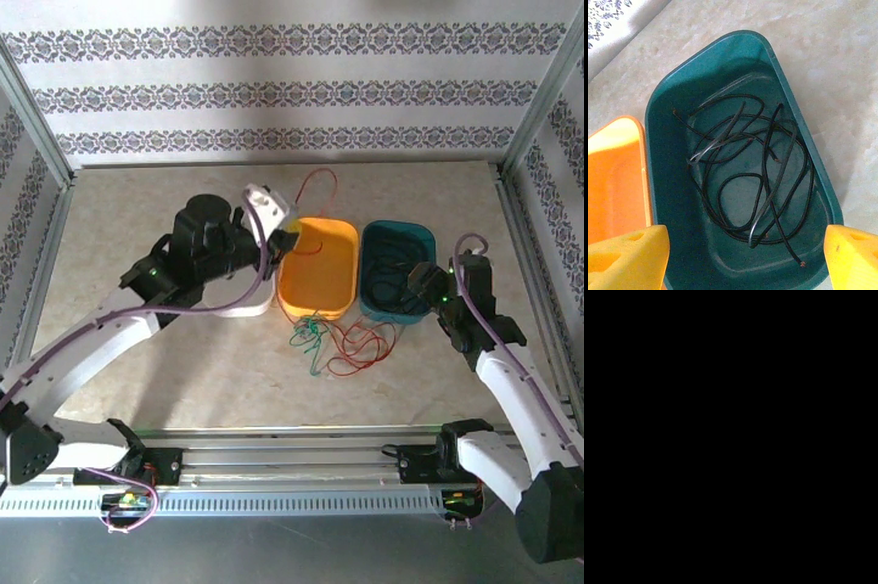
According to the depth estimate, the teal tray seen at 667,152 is 11.0 inches from the camera.
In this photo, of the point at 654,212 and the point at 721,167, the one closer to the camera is the point at 654,212.
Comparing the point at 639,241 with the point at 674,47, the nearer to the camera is the point at 639,241.
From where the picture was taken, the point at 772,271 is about 8.5 inches away.
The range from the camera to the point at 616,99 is 17.8 inches.
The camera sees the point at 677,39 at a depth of 16.0 inches.
